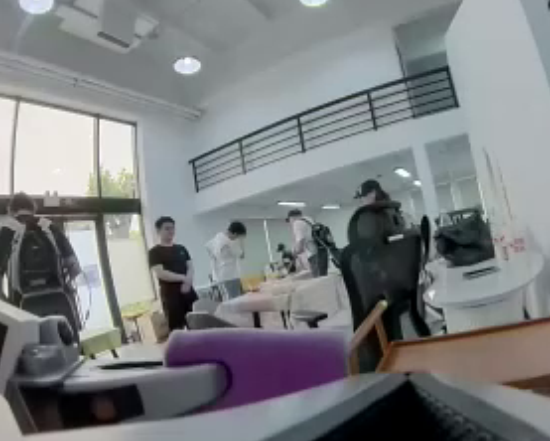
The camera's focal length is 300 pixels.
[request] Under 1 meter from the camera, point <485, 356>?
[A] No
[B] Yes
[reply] B
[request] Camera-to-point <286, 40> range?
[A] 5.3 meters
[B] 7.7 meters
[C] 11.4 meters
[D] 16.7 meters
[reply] A
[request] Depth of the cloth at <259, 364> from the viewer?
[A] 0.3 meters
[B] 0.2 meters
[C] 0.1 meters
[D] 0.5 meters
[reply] B
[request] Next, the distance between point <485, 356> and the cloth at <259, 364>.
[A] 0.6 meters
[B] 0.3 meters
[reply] A
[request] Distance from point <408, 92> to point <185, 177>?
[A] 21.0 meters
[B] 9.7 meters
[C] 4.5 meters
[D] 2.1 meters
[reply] C
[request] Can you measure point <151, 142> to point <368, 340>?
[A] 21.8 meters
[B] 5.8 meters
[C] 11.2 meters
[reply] B
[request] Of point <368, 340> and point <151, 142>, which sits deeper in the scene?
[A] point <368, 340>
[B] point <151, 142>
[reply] B
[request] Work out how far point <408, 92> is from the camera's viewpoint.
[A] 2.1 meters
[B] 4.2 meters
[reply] B
